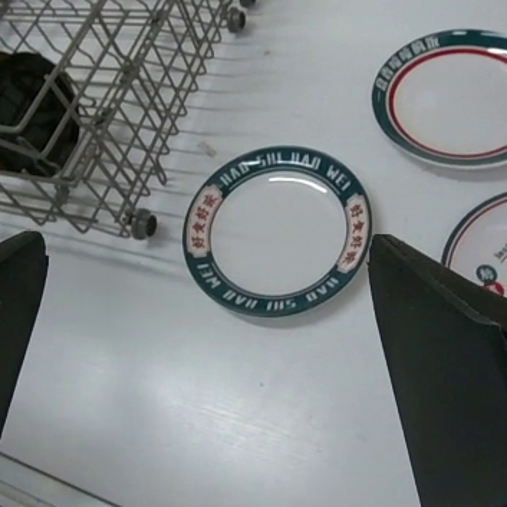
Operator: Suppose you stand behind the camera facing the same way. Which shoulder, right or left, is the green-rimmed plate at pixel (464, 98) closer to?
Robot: right
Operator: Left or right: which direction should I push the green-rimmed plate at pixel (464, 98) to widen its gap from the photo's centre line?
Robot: right
